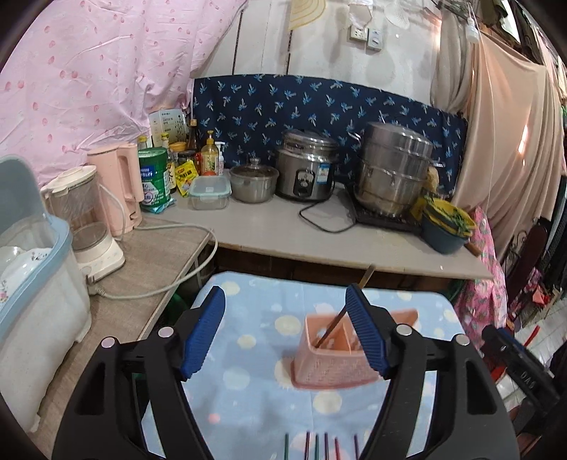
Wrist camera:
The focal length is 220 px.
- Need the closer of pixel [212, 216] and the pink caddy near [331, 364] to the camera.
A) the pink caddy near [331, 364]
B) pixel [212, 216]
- A
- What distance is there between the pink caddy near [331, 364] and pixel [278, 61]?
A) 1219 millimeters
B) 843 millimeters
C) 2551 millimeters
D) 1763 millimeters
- A
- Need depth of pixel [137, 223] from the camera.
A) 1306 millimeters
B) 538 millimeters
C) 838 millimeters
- B
